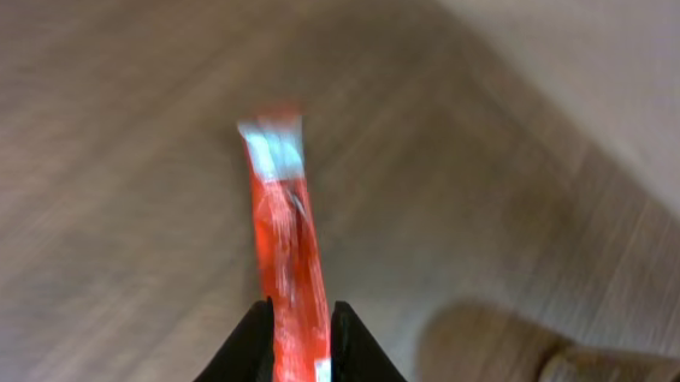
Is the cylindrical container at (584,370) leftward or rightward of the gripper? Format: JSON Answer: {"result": "right"}
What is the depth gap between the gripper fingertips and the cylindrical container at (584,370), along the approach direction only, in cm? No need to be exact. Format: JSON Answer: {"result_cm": 6}
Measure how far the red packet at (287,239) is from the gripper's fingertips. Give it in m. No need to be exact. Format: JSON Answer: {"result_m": 0.08}
